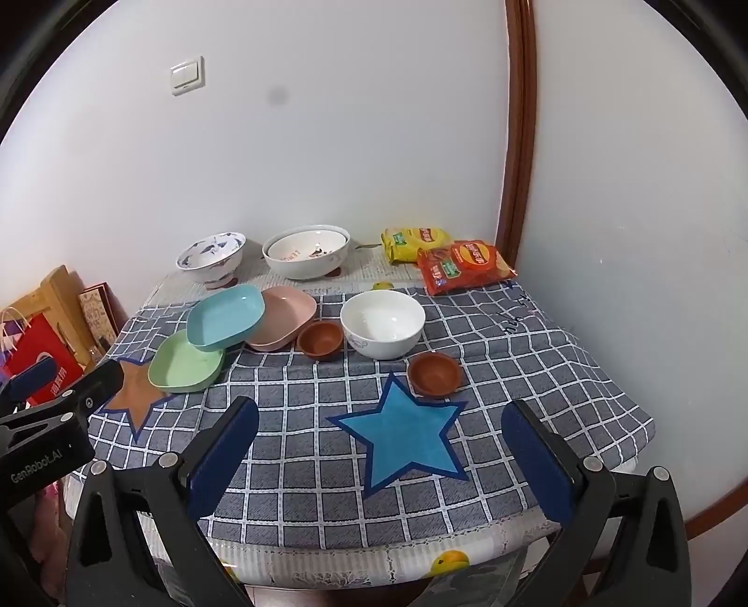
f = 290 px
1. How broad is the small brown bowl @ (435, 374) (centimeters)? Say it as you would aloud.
Seven centimetres
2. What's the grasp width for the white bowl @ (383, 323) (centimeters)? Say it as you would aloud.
Twelve centimetres
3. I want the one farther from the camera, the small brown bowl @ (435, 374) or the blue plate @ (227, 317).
The blue plate
